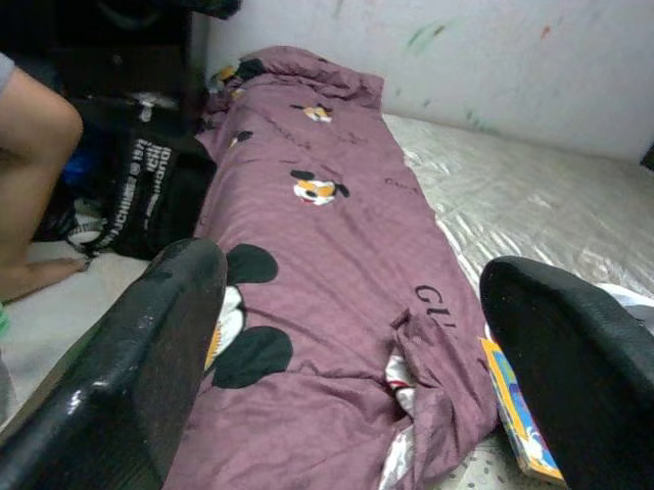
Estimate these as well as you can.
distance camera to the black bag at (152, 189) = 40.9 inches
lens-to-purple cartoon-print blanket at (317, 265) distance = 24.4 inches
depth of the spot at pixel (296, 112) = 44.9 inches
